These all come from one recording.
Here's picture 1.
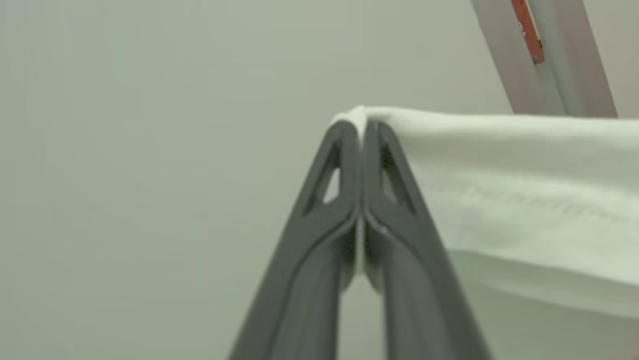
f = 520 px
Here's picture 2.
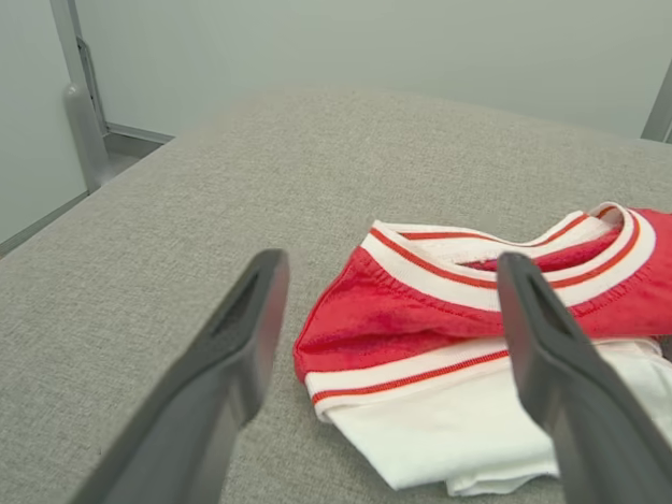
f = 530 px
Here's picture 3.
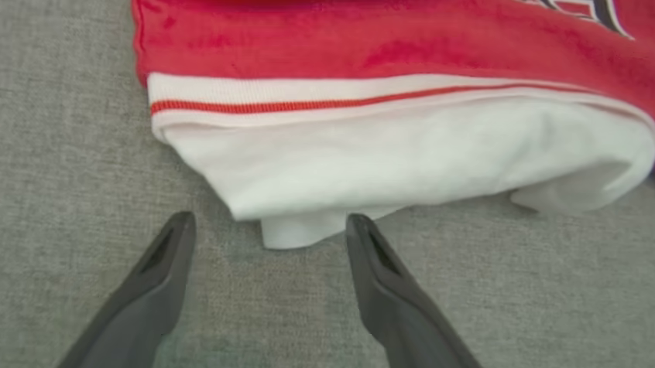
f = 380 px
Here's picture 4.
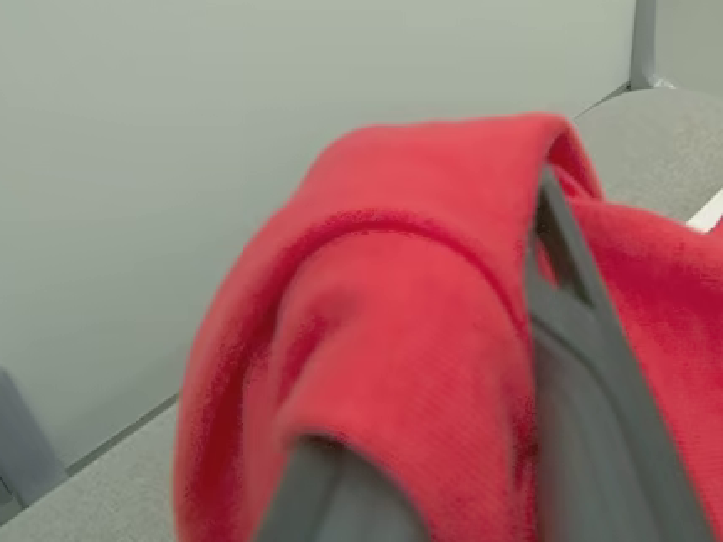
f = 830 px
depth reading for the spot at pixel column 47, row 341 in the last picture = 74.4 centimeters
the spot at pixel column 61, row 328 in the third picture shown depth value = 8.6 centimeters
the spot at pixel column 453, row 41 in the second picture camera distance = 76.1 centimeters
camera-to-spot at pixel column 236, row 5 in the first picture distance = 38.1 centimeters
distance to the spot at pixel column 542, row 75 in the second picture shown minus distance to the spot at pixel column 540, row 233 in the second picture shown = 43.5 centimeters
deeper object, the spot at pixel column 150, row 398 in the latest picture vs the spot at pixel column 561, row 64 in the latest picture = The spot at pixel column 561, row 64 in the latest picture
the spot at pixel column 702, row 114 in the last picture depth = 72.1 centimeters
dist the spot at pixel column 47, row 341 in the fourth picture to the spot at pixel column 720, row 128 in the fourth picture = 61.7 centimeters
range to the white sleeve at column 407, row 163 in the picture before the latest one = 10.4 centimeters
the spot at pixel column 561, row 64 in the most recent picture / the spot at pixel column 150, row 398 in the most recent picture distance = 63.3 centimeters
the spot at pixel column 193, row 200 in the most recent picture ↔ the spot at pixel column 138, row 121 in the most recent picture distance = 10.2 centimeters
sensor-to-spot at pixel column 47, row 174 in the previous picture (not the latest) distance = 9.4 centimeters
